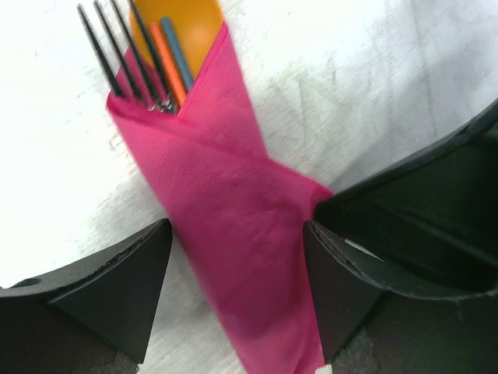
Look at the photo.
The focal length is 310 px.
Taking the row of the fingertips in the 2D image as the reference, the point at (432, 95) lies above it.
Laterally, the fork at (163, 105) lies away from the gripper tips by 0.035 m to the left.
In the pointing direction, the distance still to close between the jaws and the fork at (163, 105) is 0.039 m.
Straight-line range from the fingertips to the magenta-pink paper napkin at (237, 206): 0.014 m.
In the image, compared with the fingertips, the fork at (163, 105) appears higher.
